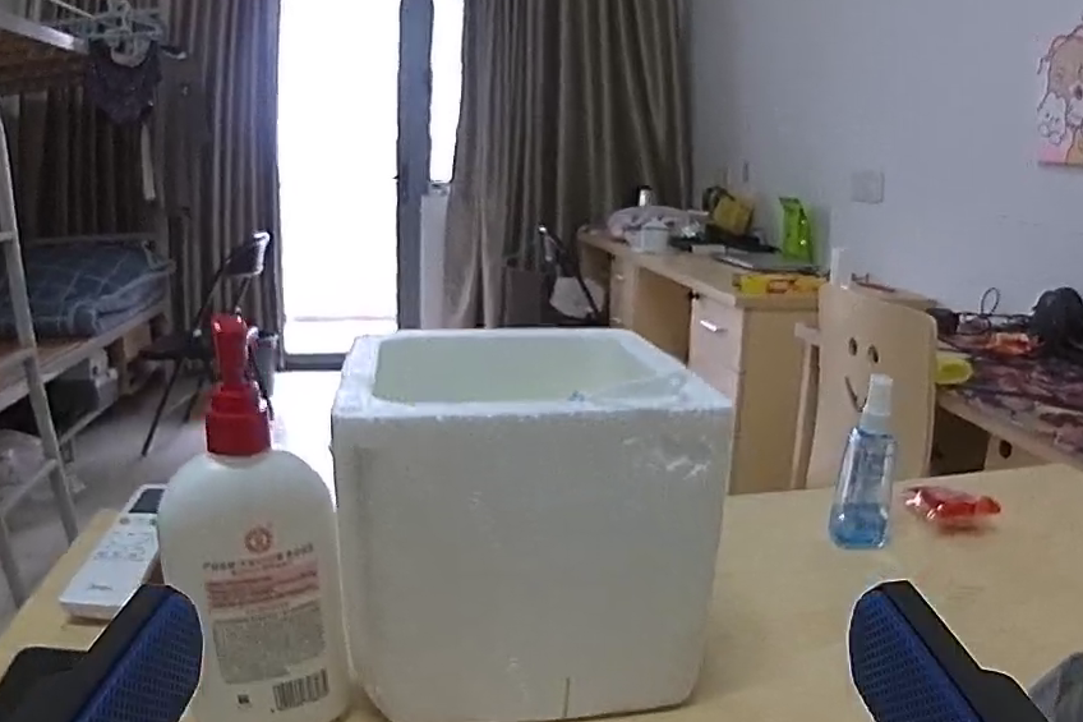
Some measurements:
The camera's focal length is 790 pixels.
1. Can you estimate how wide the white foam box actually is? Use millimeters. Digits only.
167
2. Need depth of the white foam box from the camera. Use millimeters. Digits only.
325
